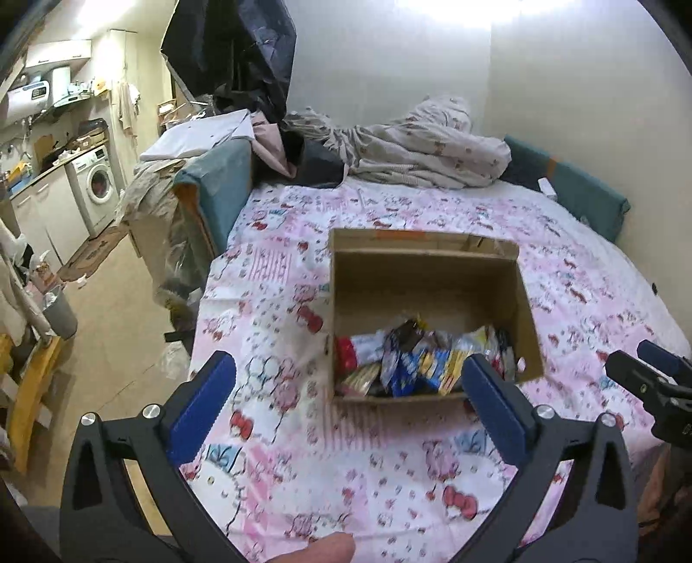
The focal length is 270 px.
Pixel x=266, y=330 is less than 93 cm from camera, true? Reply YES or NO.
YES
How far away does pixel x=439, y=207 sit from the point where this was shot?
Approx. 82 cm
Tell me how far into the scene pixel x=270, y=459 sits, measured from the camera.
Approx. 26 cm
Check: pixel x=447, y=234 nearer than 70 cm to camera? Reply YES or NO.
YES
Find the depth of pixel x=202, y=402.
Approx. 8 cm
